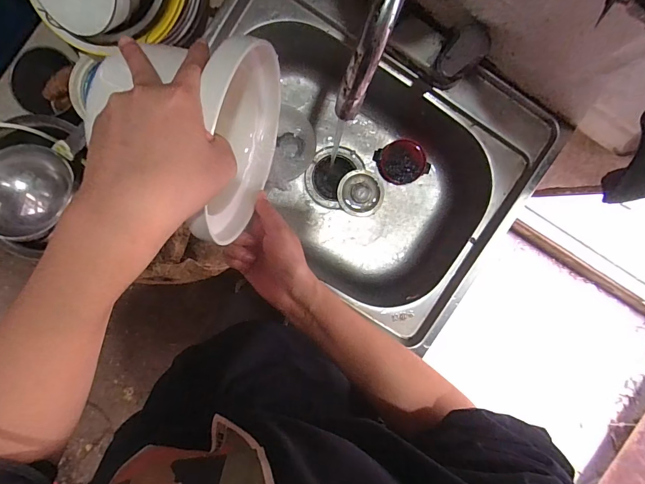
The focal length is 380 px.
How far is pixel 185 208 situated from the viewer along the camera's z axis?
23.5 centimetres

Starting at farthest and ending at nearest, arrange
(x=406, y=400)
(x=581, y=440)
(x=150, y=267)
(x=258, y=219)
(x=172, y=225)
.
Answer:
(x=581, y=440) > (x=150, y=267) > (x=258, y=219) > (x=406, y=400) > (x=172, y=225)

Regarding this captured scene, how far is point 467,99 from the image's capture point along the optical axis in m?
0.565

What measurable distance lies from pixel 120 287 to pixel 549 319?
1575mm

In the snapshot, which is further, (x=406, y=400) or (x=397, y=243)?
(x=397, y=243)

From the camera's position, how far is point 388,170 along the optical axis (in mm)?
678

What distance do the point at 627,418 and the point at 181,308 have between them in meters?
1.664

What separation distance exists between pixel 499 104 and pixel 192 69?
461 millimetres

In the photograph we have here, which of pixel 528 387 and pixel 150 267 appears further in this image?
pixel 528 387

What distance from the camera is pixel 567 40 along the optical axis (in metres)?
0.417

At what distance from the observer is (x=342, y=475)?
9.20 inches

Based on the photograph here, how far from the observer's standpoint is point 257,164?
0.431 m

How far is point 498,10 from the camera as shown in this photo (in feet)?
1.421

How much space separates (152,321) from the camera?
4.623ft

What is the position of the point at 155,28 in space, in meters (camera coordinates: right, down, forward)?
(-0.208, -0.265, 0.479)

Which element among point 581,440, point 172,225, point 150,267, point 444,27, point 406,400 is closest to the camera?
point 172,225

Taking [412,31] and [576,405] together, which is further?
[576,405]

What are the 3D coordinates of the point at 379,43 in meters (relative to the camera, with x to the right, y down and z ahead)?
(0.043, -0.148, 0.287)

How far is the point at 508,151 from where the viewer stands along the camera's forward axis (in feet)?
1.887

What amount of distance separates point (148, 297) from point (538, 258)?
1.412 metres

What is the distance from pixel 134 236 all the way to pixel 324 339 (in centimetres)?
24.3

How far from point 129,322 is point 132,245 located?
52.86 inches

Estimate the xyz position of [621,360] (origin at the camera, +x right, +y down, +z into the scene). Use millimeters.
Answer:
(1088, 432, 1402)
